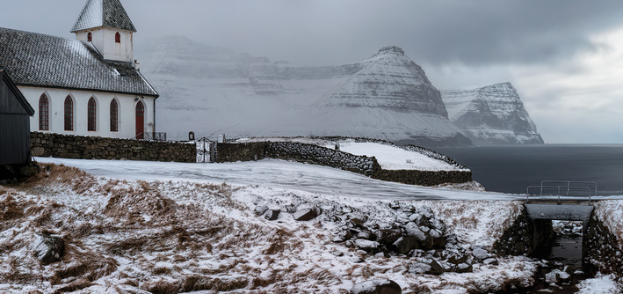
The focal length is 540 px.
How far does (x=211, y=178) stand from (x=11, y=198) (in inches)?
346

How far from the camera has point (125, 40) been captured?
45.2 metres

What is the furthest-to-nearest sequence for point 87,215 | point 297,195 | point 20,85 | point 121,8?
1. point 121,8
2. point 20,85
3. point 297,195
4. point 87,215

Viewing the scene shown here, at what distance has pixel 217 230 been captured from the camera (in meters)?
17.2

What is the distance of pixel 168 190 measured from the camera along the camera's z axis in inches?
765

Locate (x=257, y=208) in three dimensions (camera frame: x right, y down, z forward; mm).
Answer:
(-1937, 2191, 19272)

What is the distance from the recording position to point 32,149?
24.6 meters

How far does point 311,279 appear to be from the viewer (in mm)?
15181

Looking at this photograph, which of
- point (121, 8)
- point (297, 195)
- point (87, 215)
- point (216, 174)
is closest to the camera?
point (87, 215)

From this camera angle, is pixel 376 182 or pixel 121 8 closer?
pixel 376 182

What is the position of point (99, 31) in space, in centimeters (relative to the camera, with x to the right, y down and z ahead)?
(-1787, -975, 4384)

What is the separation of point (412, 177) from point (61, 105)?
25550 mm

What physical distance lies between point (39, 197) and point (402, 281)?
11571 millimetres

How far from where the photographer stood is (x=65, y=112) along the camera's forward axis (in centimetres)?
3690

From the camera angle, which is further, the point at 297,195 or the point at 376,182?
the point at 376,182

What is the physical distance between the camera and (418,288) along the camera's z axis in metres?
15.3

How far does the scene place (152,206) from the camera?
17.7 metres

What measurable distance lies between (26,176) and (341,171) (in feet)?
61.8

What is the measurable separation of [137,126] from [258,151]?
39.6 feet

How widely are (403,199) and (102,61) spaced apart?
29.6m

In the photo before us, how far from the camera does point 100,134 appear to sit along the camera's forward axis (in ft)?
127

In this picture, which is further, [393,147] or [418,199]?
[393,147]

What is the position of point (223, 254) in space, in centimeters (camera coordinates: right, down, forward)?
(-260, 317, 1578)
